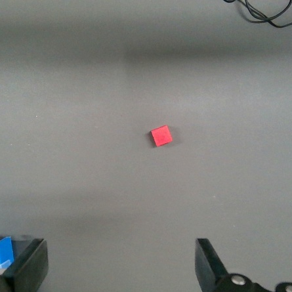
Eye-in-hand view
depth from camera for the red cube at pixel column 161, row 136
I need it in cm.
The camera is 56.1 centimetres from the red cube at pixel column 161, row 136.

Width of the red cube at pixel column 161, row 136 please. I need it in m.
Approximately 0.039 metres.

